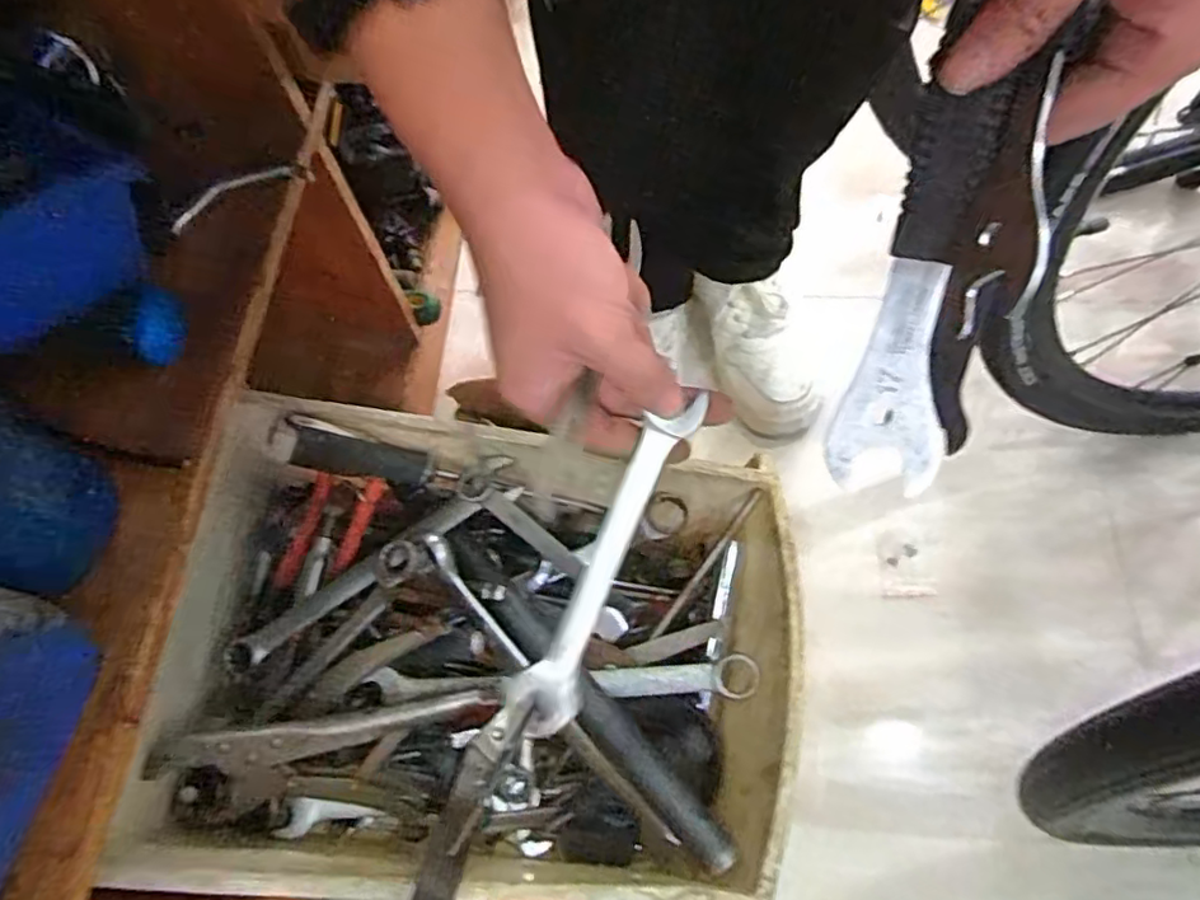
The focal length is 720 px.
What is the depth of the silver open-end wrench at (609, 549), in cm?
34.0
